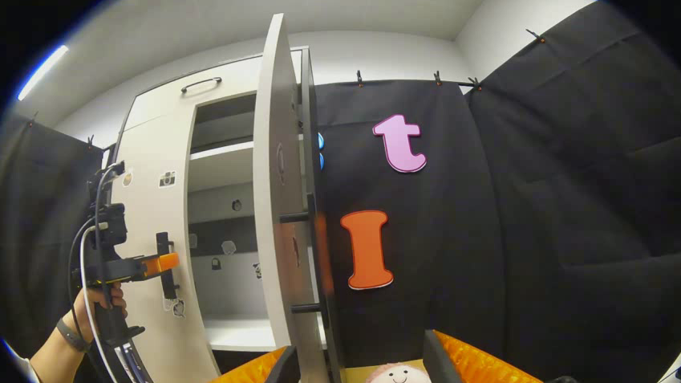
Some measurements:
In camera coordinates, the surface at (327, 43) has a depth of 1162 millimetres.
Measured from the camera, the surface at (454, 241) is 620 millimetres away.
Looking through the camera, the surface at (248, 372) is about 89 millimetres away.
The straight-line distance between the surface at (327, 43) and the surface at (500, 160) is 1080 millimetres.
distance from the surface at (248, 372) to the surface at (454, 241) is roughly 638 millimetres
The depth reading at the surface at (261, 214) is 170 millimetres.
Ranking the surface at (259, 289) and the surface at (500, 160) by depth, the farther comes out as the surface at (500, 160).
